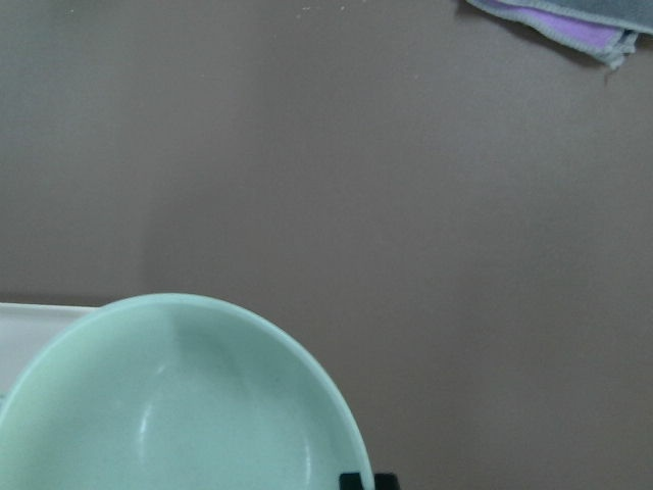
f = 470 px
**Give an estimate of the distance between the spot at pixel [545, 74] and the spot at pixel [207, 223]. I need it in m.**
0.250 m

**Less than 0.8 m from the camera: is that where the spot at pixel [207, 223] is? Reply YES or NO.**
YES

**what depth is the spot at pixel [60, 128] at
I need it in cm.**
38.6 cm

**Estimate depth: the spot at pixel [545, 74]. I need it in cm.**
30.5 cm

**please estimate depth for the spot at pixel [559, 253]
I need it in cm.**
28.6 cm

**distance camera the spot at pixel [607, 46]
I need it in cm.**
29.3 cm

